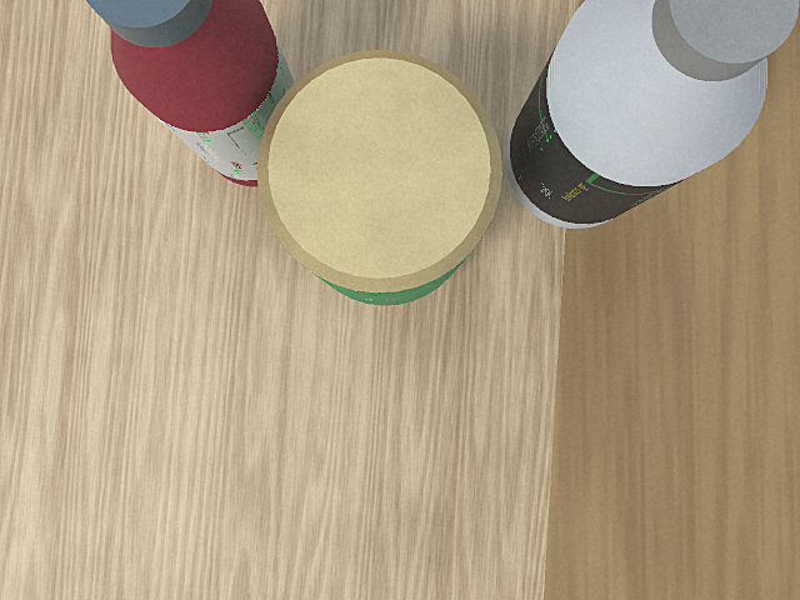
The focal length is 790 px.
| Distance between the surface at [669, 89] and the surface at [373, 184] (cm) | 8.5 |
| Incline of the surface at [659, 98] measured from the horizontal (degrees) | 61 |
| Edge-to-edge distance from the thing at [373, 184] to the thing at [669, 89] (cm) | 2.0 |
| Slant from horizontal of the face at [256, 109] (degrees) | 90 |
